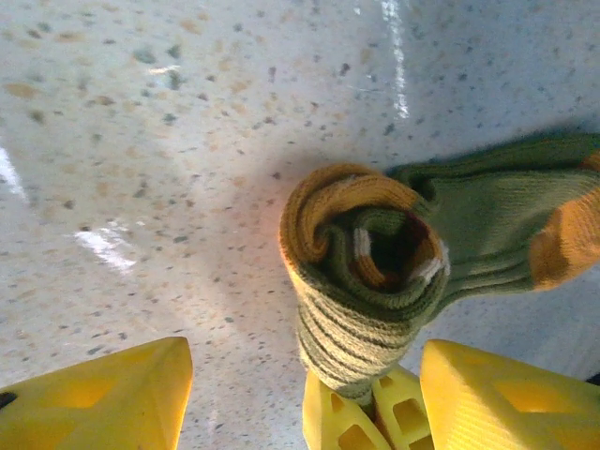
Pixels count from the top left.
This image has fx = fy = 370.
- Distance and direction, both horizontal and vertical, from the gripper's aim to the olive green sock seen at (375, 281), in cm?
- Right 2.0 cm, up 1.1 cm.
